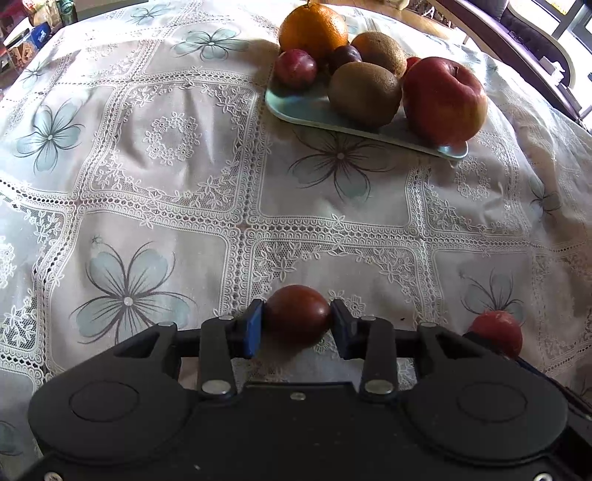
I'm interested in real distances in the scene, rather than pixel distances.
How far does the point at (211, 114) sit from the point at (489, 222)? 256 millimetres
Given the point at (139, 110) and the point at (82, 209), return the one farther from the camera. The point at (139, 110)
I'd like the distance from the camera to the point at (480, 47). 895 millimetres
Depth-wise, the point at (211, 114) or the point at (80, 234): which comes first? The point at (80, 234)
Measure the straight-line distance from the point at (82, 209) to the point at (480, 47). 1605 millimetres
